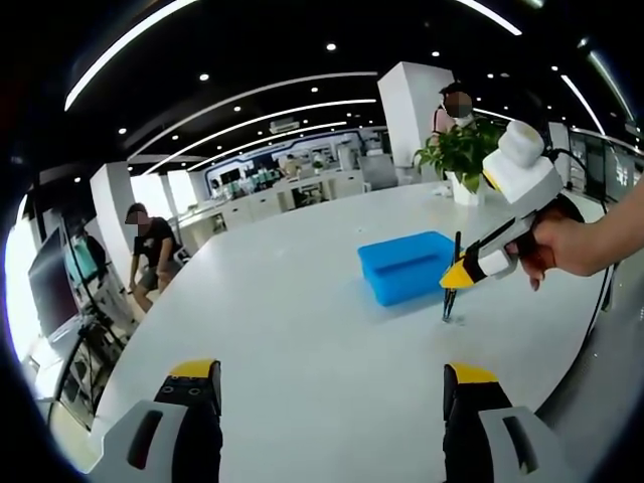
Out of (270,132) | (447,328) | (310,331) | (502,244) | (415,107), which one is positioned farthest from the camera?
(270,132)

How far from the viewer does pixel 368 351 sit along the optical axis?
25.0 cm

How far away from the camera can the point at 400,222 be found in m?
0.62

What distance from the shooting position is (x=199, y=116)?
8.509 ft

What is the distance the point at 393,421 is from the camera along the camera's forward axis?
16.0cm

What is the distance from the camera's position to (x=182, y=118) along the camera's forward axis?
7.387ft

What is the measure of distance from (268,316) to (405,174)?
2828 millimetres

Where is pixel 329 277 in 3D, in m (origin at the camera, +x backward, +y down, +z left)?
(-0.432, 0.033, 0.008)

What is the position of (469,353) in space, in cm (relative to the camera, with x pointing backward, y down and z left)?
(-20.1, 11.1, -16.4)

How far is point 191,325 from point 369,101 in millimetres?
5436

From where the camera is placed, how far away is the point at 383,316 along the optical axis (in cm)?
30.0

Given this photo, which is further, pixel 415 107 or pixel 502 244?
pixel 415 107

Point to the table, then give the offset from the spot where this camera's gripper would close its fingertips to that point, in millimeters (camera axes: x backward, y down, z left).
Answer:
(302, 332), offset (-189, 49, 50)

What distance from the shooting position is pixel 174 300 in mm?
477

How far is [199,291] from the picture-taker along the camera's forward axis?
0.50 metres

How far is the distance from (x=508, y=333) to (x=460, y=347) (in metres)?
0.08

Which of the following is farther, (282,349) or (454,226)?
(454,226)

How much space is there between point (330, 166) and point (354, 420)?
5.12 meters
